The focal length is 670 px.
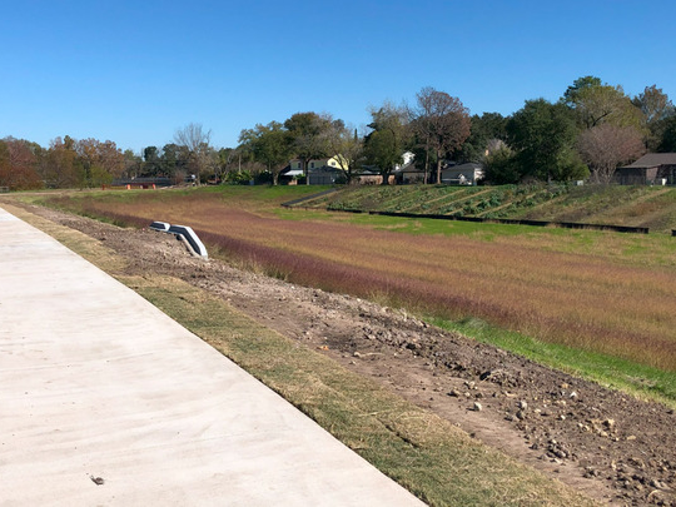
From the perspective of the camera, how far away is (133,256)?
1572 centimetres

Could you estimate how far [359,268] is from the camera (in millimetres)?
19555

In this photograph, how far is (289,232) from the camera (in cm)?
3550

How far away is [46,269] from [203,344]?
6.63 metres

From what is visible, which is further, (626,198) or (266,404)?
(626,198)

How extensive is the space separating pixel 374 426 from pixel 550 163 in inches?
2422

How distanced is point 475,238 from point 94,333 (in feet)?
91.2

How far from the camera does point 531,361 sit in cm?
832

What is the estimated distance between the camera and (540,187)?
169ft

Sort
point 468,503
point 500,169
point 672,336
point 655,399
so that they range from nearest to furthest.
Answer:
point 468,503
point 655,399
point 672,336
point 500,169

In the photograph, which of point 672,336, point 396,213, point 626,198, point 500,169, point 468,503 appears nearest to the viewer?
point 468,503

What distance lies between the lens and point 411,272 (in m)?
19.3

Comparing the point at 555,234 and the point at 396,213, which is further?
the point at 396,213

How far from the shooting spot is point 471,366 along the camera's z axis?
24.0ft

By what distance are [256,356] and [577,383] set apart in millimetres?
3360

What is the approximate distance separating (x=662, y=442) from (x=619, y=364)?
4.62 m

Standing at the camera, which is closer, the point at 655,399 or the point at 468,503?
the point at 468,503

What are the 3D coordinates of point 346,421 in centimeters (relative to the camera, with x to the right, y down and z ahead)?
(6, 131, 527)

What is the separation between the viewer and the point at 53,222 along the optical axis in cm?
2697

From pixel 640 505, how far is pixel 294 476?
2098 mm

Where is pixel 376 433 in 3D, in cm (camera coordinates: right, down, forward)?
(28, 134, 503)

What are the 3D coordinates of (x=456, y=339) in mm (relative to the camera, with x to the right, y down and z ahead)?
(1578, 1159, 9159)

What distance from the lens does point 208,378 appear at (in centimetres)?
622
